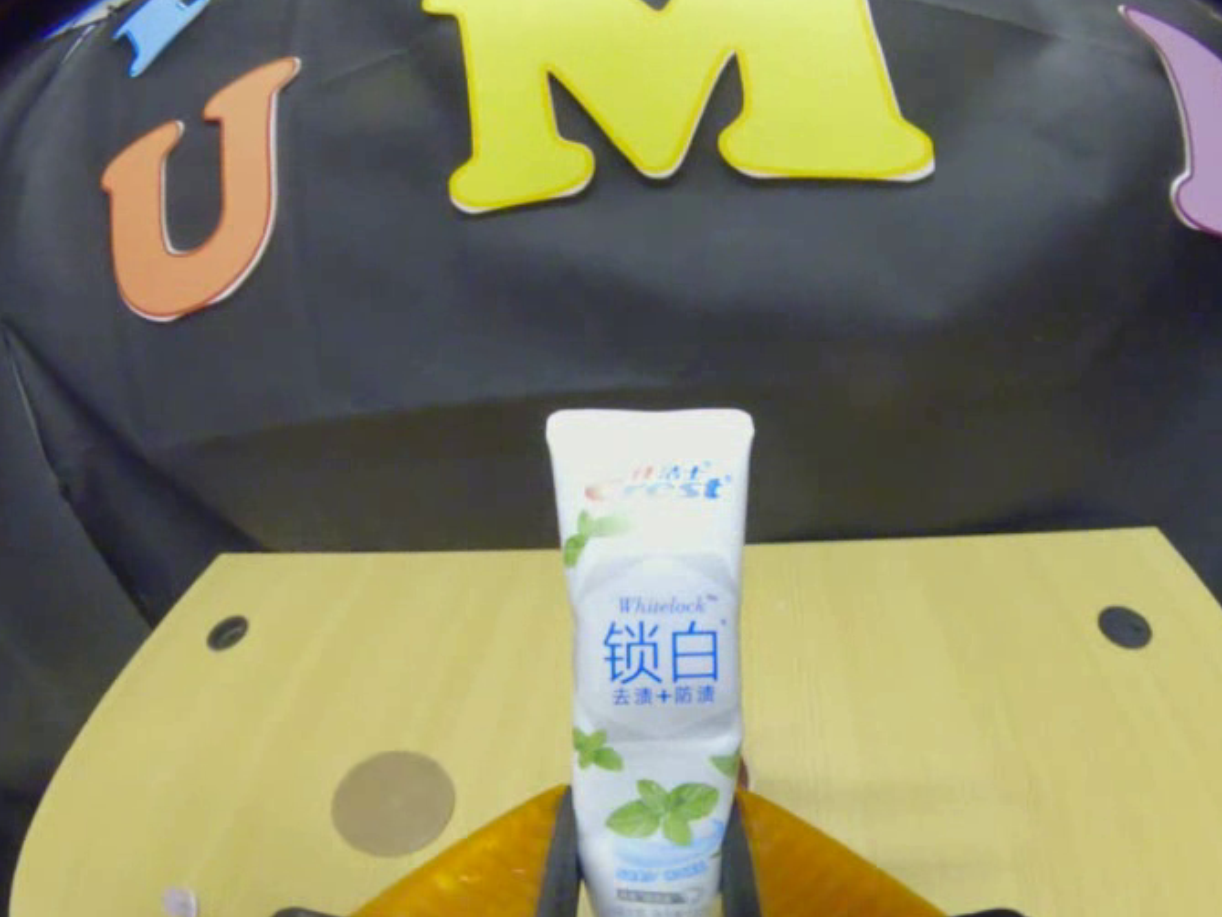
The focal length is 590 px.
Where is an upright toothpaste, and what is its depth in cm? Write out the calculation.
Pixel: (654, 658)
Opposite edges: (572, 701), (740, 701)
Apparent size = 740 − 572 = 168 px
Real size ≈ 3.4 cm
Depth = focal length × real size ÷ apparent size = 590 × 3.4 ÷ 168 = 11.9 cm
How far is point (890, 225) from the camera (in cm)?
33.8
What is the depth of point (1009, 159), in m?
0.27
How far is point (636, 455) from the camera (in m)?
0.12
